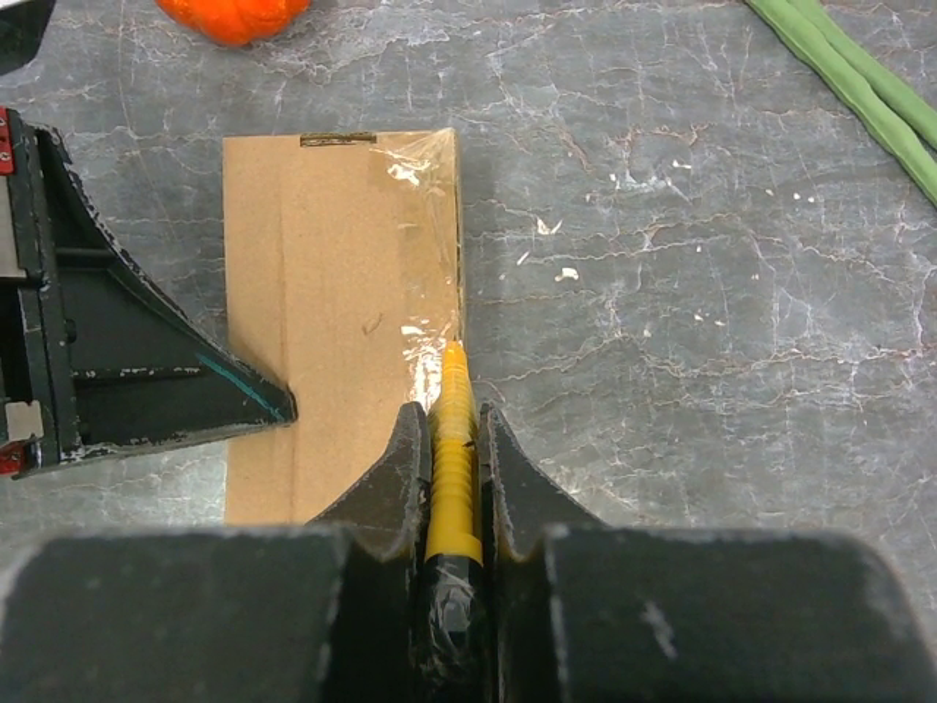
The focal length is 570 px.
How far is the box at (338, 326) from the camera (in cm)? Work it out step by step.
Real size ≈ 8.8 cm
Opposite edges: (231, 327), (460, 326)
Apparent size = √((460 − 231)² + (327 − 326)²) = 229 px
Depth = focal length × real size ÷ apparent size = 570 × 8.8 ÷ 229 = 21.9 cm
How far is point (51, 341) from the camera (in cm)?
15.2
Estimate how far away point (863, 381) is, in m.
0.269
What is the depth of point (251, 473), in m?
0.214
